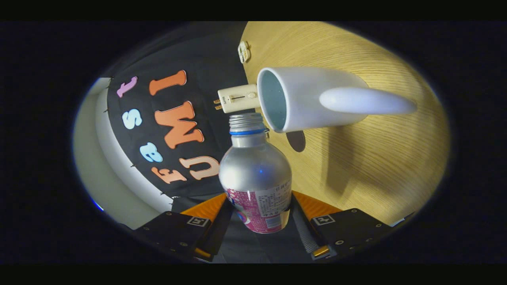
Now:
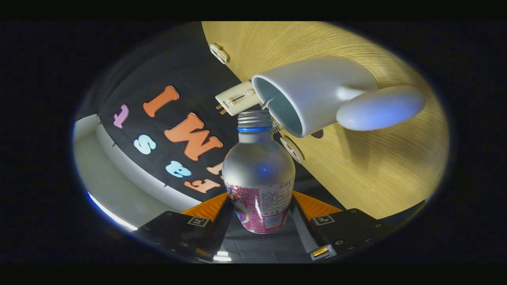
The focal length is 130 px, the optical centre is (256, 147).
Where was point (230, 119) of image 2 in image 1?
[222, 117]
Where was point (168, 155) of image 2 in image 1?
[148, 136]
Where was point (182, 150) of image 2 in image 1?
[163, 135]
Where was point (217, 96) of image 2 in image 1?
[219, 91]
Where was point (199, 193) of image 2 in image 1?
[162, 182]
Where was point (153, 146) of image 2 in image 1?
[138, 123]
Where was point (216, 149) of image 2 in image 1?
[196, 142]
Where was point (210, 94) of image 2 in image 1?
[214, 87]
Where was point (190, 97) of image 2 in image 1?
[194, 86]
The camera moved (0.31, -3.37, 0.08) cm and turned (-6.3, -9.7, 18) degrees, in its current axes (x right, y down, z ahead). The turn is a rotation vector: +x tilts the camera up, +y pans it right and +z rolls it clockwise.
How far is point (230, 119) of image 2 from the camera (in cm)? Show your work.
Same point in image 1: (222, 117)
Lens distortion: too large to triangulate
Depth by eye: about 88.6 cm
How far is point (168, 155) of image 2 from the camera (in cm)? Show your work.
Same point in image 1: (148, 136)
Lens distortion: too large to triangulate
Depth by eye: about 89.0 cm
